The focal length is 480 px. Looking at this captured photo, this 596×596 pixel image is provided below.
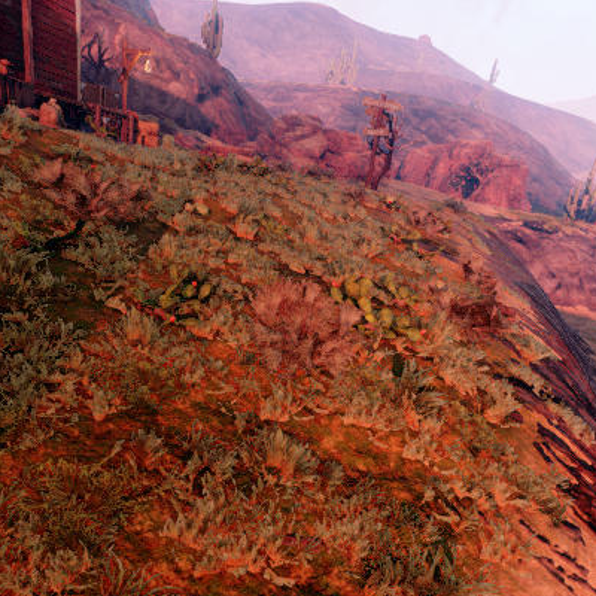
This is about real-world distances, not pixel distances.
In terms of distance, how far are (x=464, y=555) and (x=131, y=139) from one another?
1643 cm

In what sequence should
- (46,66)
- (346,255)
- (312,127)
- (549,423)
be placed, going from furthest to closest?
(312,127)
(46,66)
(346,255)
(549,423)

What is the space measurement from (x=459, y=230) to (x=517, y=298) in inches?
243

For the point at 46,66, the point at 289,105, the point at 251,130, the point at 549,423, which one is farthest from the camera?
the point at 289,105

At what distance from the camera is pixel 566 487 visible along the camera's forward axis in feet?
14.5

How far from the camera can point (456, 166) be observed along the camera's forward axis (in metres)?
45.5

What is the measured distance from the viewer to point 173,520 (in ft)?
8.62

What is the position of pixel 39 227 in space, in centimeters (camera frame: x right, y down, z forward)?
(-281, -73, 550)

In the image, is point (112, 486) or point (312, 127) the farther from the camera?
point (312, 127)

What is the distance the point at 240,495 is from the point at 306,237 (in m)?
6.09

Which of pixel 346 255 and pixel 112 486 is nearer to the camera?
pixel 112 486

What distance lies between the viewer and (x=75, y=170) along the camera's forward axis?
5992 mm

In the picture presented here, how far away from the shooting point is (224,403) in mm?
3724

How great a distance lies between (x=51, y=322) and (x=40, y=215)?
7.08 feet

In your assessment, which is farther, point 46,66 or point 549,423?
point 46,66

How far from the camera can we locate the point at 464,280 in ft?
33.0

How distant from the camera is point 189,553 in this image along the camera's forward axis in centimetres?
246

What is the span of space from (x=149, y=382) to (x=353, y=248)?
606cm

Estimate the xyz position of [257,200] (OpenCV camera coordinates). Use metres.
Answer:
(-0.75, -1.76, 9.32)

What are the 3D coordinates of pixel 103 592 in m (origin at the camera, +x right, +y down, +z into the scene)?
(-0.92, 1.39, 2.10)

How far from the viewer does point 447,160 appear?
4591 centimetres

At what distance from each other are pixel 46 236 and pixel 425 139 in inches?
2514

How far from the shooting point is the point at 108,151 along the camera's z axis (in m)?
9.32
